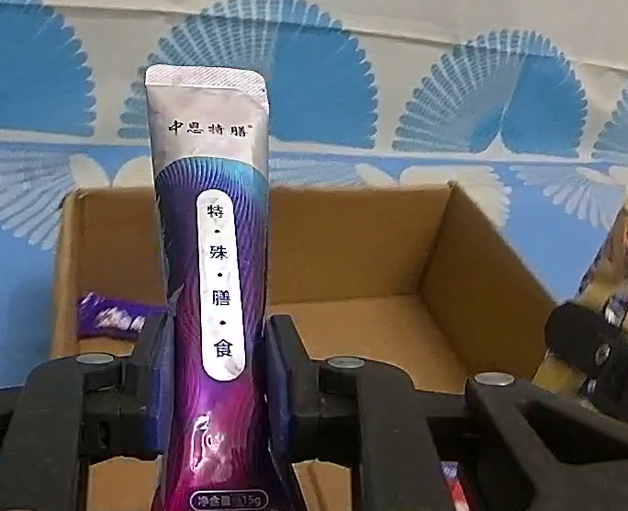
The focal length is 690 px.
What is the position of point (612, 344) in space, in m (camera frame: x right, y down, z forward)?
(0.088, 0.028, 0.185)

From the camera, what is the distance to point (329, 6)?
2.224 ft

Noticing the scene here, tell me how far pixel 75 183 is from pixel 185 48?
17.5 cm

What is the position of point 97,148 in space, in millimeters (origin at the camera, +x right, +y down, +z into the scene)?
(-218, -106, 657)

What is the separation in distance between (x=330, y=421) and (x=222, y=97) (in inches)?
5.23

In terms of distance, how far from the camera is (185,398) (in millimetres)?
138

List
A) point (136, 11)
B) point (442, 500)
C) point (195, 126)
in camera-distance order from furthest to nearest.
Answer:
point (136, 11) → point (195, 126) → point (442, 500)

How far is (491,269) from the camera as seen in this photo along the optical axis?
0.463m

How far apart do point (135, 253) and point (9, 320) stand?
129 millimetres

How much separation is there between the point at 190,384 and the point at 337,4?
61.3 centimetres

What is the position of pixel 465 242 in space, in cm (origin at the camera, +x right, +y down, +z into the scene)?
(11.2, -0.8, 49.2)

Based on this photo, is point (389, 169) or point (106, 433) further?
point (389, 169)

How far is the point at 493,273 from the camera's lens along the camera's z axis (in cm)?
46.1

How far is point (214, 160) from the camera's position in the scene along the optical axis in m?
0.189

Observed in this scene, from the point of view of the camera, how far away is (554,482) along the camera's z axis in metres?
0.071

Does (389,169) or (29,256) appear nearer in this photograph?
(29,256)

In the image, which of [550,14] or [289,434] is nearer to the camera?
[289,434]

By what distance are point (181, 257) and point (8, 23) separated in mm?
534

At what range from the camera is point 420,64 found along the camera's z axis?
29.05 inches

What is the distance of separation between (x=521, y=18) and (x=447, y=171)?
0.669 feet

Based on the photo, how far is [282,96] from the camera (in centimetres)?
70.5

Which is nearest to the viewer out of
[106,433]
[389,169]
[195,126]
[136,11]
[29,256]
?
[106,433]

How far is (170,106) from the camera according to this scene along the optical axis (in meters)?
0.203
